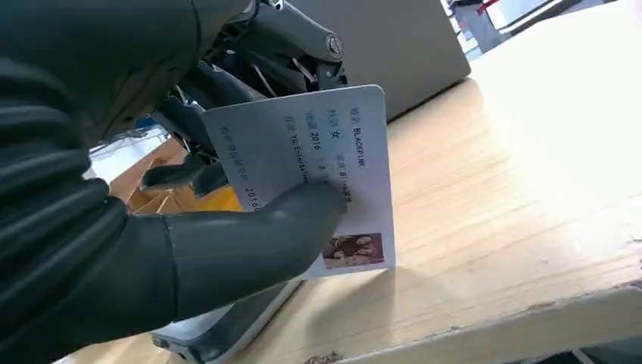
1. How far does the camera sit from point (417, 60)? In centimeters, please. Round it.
43 cm, roughly.
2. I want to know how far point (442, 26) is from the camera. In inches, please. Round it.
16 in, roughly.
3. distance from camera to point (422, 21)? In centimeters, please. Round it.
40 cm or so.
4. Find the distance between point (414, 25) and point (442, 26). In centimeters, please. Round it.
Around 4 cm.
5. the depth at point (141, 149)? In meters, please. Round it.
Point (141, 149) sits about 0.71 m away.
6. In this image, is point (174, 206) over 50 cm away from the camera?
No.
